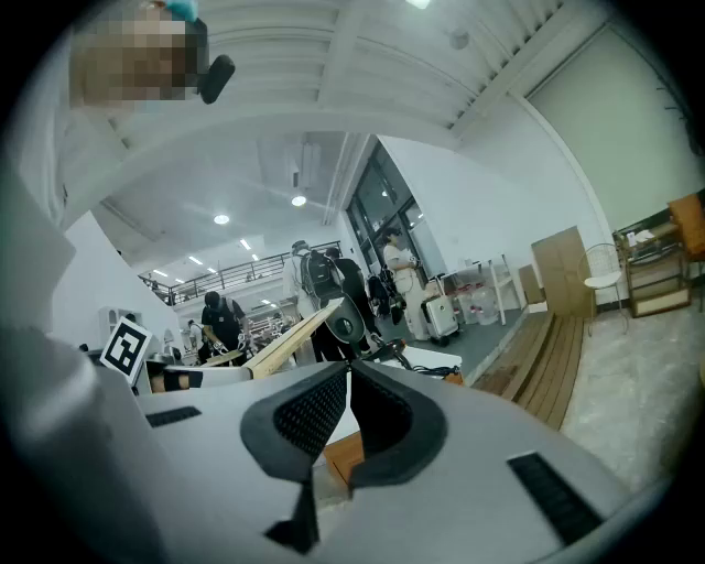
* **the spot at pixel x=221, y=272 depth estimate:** 5775 millimeters
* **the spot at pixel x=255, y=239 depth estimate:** 6415 millimeters
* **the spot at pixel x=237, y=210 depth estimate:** 5015 millimeters
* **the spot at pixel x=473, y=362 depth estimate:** 1161 millimeters
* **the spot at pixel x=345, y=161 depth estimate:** 4483 millimeters
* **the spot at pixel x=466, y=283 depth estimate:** 2189 millimeters
